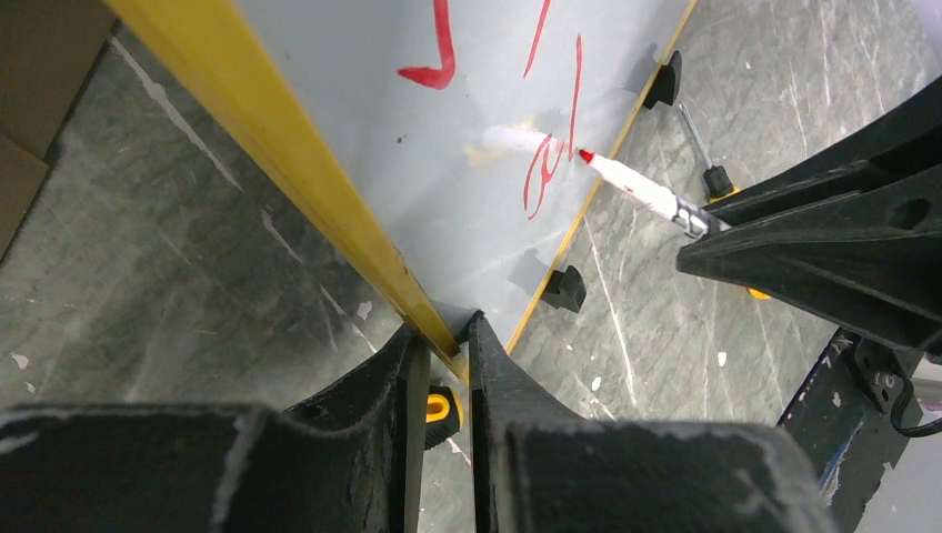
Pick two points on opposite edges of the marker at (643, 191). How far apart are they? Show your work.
Actual size ~ 5.9 cm
Edges: (579, 153), (714, 233)
Size in the image = sqrt((714 - 579)**2 + (233 - 153)**2) = 157 px
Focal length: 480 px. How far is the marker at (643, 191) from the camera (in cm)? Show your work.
Depth = focal length * actual size / size in the image = 480 * 5.9 / 157 = 18.0 cm
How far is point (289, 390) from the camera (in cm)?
21.2
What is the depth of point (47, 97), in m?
0.18
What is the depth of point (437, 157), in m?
0.09
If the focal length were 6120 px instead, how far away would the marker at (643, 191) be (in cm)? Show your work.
Depth = focal length * actual size / size in the image = 6120 * 5.9 / 157 = 230.0 cm
